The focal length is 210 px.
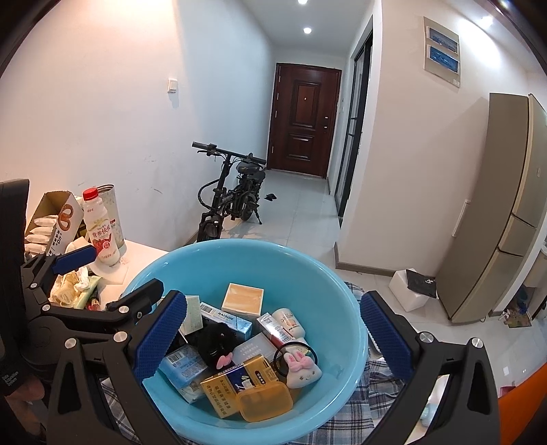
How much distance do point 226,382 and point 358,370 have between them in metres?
0.145

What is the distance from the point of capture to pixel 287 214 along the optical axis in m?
2.423

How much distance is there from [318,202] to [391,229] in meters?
1.531

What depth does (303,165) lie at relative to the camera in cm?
382.6

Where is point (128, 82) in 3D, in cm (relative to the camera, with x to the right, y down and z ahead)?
(-70.7, -72.3, 64.1)

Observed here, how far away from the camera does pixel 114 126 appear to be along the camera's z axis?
0.681 metres

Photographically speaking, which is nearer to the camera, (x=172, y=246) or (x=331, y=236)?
(x=172, y=246)

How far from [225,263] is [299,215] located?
2147 millimetres

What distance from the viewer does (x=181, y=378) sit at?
0.589ft

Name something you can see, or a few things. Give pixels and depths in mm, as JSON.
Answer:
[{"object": "orange case", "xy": [264, 401], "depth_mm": 174}, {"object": "yellow pack", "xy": [235, 380], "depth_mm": 193}, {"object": "small bunny charm", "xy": [302, 370], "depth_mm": 204}, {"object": "blue basin", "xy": [318, 274], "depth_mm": 302}, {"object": "tan box", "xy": [242, 299], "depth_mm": 306}]

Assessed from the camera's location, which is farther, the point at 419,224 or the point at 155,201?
the point at 419,224

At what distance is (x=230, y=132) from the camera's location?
79.92 inches

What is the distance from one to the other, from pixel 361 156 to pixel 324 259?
90.2 centimetres

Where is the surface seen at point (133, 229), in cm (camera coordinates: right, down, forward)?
(-80.0, -0.7, 100.5)

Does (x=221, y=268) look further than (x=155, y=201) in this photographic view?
No

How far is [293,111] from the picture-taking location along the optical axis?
3363mm

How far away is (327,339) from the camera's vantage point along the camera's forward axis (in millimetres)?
251

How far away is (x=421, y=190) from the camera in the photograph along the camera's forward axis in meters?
1.179
